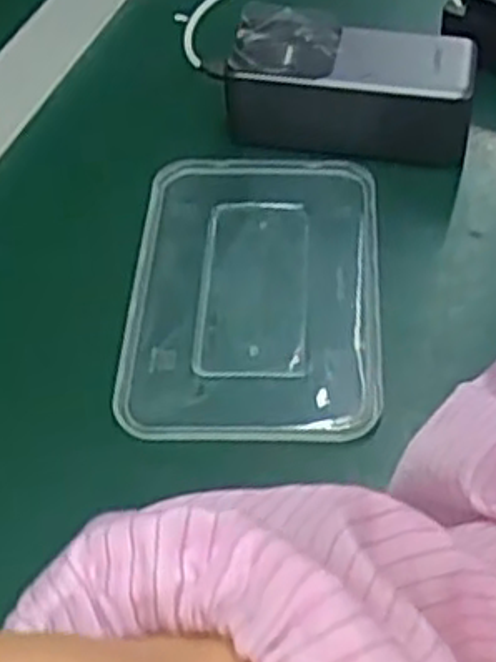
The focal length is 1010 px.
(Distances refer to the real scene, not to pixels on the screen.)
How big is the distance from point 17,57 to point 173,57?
9.5 centimetres

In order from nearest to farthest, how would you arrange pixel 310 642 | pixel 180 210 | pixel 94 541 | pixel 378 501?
pixel 310 642 → pixel 94 541 → pixel 378 501 → pixel 180 210

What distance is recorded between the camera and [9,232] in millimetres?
526

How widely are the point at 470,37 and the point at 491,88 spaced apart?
3.1 centimetres

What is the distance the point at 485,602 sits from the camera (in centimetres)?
23.3

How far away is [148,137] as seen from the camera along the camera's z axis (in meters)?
0.56

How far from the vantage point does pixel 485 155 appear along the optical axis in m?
0.52

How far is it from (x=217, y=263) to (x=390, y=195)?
0.10m

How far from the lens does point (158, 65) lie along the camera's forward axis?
0.58 metres

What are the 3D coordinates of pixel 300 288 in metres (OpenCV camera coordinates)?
(0.025, -0.020, 0.483)

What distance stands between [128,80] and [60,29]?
78 mm

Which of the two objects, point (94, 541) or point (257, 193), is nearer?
point (94, 541)

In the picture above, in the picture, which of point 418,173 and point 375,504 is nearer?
point 375,504

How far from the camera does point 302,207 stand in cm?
51.4

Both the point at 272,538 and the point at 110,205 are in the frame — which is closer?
the point at 272,538

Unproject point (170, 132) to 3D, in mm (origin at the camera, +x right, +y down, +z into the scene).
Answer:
(-43, -111, 563)

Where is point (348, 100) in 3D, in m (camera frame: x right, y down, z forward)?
(0.051, -0.118, 0.510)

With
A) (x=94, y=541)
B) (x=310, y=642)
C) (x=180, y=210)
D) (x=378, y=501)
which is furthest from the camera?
(x=180, y=210)

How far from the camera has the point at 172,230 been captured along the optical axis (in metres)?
0.51

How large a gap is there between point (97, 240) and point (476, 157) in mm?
204

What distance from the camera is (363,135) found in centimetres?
52.5

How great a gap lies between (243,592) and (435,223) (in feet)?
1.16

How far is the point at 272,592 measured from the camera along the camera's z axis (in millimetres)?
187
